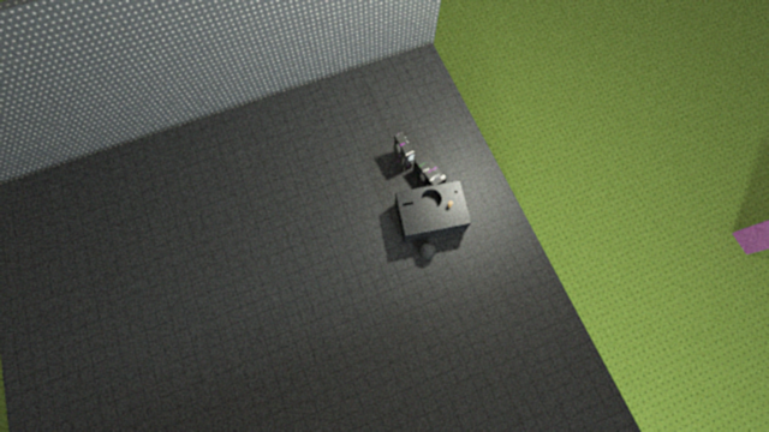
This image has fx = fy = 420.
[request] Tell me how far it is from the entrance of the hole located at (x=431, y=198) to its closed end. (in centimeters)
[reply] Around 2.8 centimetres.
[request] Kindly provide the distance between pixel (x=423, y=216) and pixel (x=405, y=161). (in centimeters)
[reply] Around 15.8 centimetres.
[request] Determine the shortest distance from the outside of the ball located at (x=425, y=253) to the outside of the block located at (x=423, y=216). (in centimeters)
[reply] Around 1.2 centimetres.
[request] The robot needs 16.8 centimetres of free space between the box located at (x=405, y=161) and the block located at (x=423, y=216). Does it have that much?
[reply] Nope.
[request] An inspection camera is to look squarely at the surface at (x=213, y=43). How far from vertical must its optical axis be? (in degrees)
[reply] Around 90 degrees.
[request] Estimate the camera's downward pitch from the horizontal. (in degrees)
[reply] Around 72 degrees.
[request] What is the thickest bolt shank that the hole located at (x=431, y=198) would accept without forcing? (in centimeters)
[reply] Around 5.1 centimetres.
